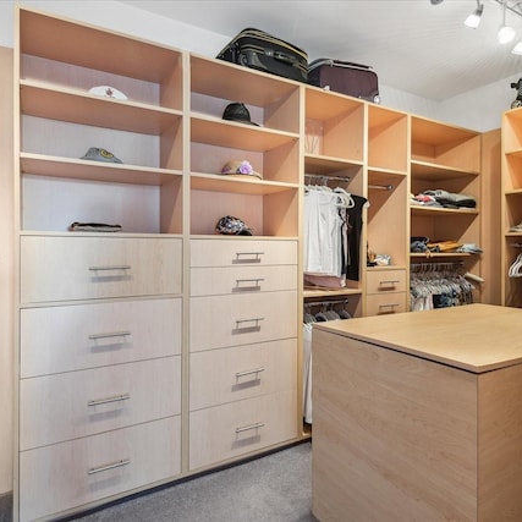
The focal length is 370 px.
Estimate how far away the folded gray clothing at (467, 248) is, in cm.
315.8
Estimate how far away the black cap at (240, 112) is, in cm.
215.2
